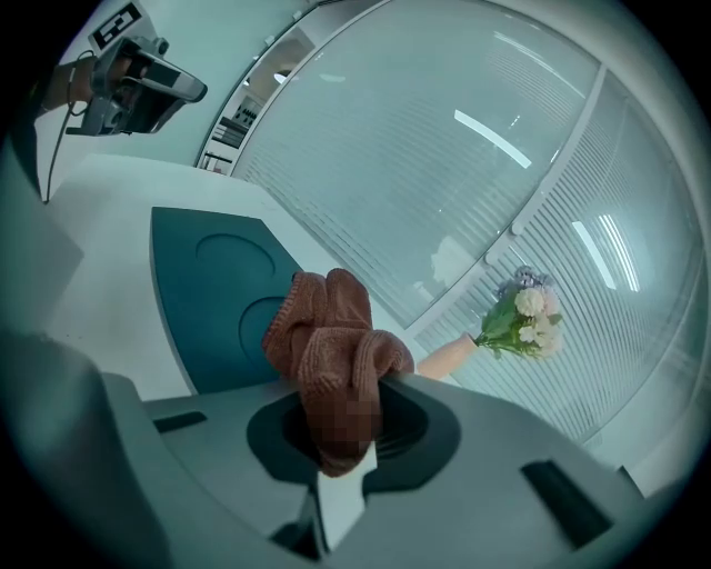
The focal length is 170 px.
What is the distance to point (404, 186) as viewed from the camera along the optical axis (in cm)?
40.5

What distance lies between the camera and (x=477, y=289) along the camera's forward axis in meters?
0.360

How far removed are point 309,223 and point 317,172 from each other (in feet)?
0.585

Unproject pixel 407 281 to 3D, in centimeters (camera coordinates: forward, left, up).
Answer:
(44.1, -13.6, 0.1)

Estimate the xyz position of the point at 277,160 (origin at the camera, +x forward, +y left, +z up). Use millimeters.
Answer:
(550, 324, 493)

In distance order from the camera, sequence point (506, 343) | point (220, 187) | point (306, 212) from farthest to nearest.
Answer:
1. point (306, 212)
2. point (220, 187)
3. point (506, 343)

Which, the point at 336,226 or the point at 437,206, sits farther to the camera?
the point at 336,226

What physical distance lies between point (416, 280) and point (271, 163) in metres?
0.717

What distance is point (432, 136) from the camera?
0.346m

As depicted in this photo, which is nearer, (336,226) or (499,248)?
(499,248)

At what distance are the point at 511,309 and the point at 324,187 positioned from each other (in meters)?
0.578

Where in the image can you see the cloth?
(330, 348)

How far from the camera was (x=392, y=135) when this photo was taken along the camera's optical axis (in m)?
0.388

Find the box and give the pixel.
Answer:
(219, 292)

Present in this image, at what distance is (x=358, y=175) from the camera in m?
0.449

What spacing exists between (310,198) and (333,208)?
4.06 inches

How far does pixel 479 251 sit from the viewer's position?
0.354m

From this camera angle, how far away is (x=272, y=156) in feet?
1.822

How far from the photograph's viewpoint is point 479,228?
346mm
